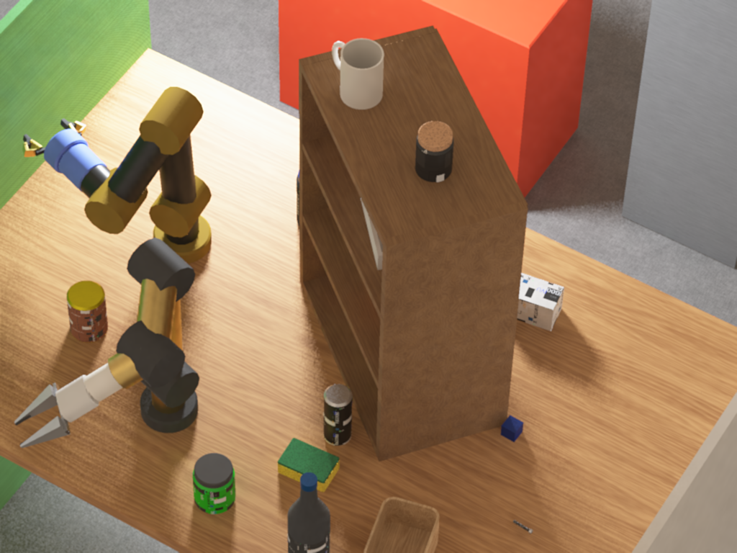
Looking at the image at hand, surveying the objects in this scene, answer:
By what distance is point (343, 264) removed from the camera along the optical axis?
5.062 m

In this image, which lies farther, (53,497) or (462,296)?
(53,497)

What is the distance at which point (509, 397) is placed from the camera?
504.5 cm

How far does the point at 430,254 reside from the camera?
15.140 ft

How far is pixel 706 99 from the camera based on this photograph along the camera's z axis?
616.9cm

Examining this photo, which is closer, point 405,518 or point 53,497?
point 405,518

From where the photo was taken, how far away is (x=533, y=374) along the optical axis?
17.028 feet

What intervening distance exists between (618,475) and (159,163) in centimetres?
105.4

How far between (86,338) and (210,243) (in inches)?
13.20

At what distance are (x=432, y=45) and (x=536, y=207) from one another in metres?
1.847

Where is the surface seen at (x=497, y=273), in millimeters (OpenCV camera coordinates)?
(228, -6, 4726)

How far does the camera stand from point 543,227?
21.690 ft

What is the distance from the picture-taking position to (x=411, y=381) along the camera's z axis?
489.0 centimetres

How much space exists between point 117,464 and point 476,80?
171.4cm

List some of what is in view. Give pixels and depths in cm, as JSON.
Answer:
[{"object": "sponge", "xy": [308, 461], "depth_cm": 501.3}, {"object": "jar", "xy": [214, 483], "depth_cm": 490.2}]

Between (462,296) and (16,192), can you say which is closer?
(462,296)

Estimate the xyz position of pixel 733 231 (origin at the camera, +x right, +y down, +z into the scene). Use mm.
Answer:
(876, -108, 6444)

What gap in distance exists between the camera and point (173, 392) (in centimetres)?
499.6
